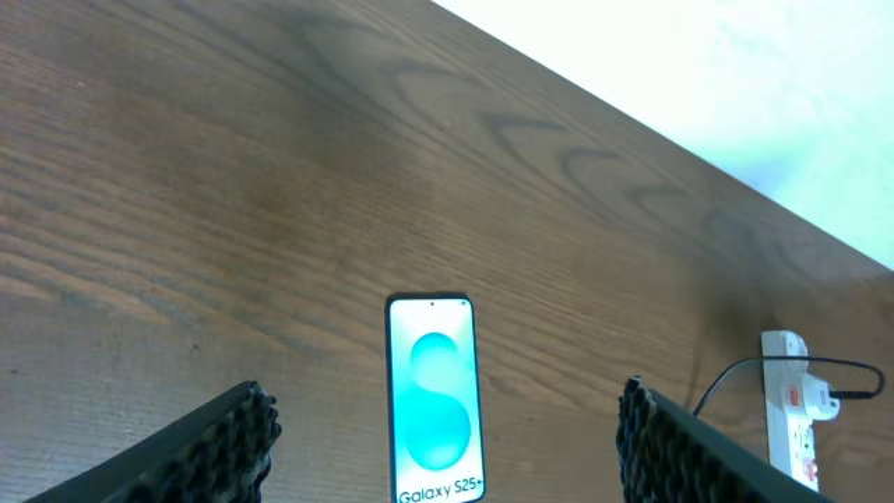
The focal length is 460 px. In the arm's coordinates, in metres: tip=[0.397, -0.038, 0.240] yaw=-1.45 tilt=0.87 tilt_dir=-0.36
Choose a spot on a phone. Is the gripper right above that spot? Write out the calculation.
Phone: pixel (429, 319)
Spot straight below the gripper: (271, 393)
Error right in the image: about 0.110 m
Error up in the image: about 0.057 m
Image right, in the arm's axes = (cos(yaw), sin(yaw)) = (cos(-1.45), sin(-1.45)) = (0.121, -0.993)
Image up, in the arm's axes = (-sin(yaw), cos(yaw)) = (0.993, 0.121)
Move = error right * image right + error up * image up = 0.110 * (0.121, -0.993) + 0.057 * (0.993, 0.121) = (0.070, -0.102) m
New position = tip + move = (0.397, -0.038) + (0.070, -0.102) = (0.467, -0.140) m
Length of the move = sqrt(0.070^2 + (-0.102)^2) = 0.124 m
Lined up (within 0.02 m)? 0.124 >= 0.02, so no
